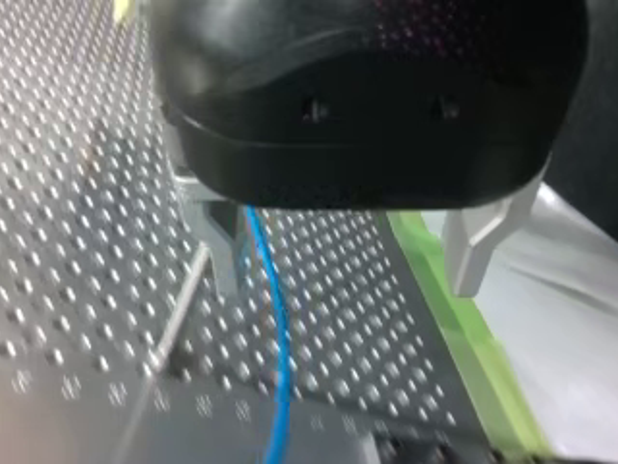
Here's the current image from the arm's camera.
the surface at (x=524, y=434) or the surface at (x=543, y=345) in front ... surface at (x=524, y=434)
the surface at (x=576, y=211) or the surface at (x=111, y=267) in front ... surface at (x=111, y=267)
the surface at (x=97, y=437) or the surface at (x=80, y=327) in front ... surface at (x=97, y=437)
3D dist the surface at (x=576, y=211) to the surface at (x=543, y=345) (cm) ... 42.0
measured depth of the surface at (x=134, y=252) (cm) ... 34.0
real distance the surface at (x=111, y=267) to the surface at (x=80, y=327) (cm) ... 4.8
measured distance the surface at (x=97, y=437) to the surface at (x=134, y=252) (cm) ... 12.3
